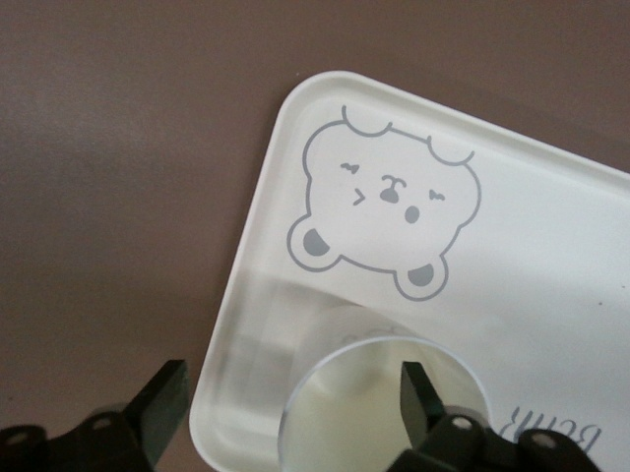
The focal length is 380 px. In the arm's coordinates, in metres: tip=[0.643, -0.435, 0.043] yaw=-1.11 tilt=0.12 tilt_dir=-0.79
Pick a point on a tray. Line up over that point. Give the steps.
Tray: pixel (532, 246)
Going straight down, the gripper lands at: (292, 369)
Error right in the picture ≈ 0.141 m
Error up in the picture ≈ 0.053 m
Picture right, in the arm's axes = (cos(yaw), sin(yaw)) = (cos(-1.11), sin(-1.11)) = (0.445, -0.896)
Picture up, in the arm's axes = (-sin(yaw), cos(yaw)) = (0.896, 0.445)
Move = error right × picture right + error up × picture up = 0.141 × (0.445, -0.896) + 0.053 × (0.896, 0.445) = (0.110, -0.103) m
Goal = tip + move = (0.643, -0.435) + (0.110, -0.103) = (0.753, -0.538) m
Length of the move = √(0.110² + (-0.103)²) = 0.151 m
Lined up before moving (within 0.02 m)? 0.151 ≥ 0.02, so no
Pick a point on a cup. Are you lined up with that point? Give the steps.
Cup: pixel (374, 412)
Going straight down, the gripper lands at: (292, 369)
Error right in the picture ≈ 0.041 m
Error up in the picture ≈ -0.029 m
Picture right, in the arm's axes = (cos(yaw), sin(yaw)) = (cos(-1.11), sin(-1.11)) = (0.445, -0.896)
Picture up, in the arm's axes = (-sin(yaw), cos(yaw)) = (0.896, 0.445)
Move = error right × picture right + error up × picture up = 0.041 × (0.445, -0.896) + (-0.029) × (0.896, 0.445) = (-0.008, -0.050) m
Goal = tip + move = (0.643, -0.435) + (-0.008, -0.050) = (0.635, -0.485) m
Length of the move = √((-0.008)² + (-0.050)²) = 0.051 m
Lined up (within 0.02 m)? 0.051 ≥ 0.02, so no
